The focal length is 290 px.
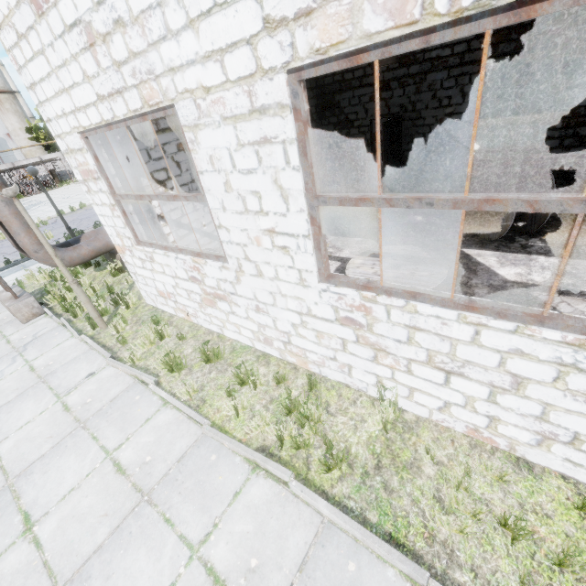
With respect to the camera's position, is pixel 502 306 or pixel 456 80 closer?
pixel 502 306

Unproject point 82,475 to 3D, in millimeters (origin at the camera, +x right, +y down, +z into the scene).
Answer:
(-2872, 2496, 4004)

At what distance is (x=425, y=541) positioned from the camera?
110 inches

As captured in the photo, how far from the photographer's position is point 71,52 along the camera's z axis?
3924 mm

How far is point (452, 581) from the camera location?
8.36 ft

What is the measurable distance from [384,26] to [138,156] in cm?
634

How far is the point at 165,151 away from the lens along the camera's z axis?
23.1ft

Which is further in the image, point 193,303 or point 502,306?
point 193,303

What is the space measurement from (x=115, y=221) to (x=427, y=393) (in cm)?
643

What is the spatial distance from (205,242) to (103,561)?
690 centimetres

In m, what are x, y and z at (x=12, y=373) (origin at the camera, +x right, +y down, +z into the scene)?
(-5.99, 1.71, 6.25)

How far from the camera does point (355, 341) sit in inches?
149

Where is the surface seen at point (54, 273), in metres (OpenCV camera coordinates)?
(-8.34, -0.69, 10.25)

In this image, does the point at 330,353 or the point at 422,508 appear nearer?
the point at 422,508

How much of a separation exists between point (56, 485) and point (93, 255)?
7012 mm

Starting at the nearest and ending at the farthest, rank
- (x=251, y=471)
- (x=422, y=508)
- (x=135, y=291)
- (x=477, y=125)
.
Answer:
(x=422, y=508) < (x=251, y=471) < (x=135, y=291) < (x=477, y=125)

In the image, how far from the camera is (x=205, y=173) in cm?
369

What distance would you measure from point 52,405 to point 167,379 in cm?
209

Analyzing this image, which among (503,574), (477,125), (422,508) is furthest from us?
(477,125)

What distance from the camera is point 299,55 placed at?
2.32 m

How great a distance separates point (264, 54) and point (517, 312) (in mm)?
3061

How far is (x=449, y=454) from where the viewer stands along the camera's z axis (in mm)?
3389

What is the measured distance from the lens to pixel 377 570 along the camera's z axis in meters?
2.69
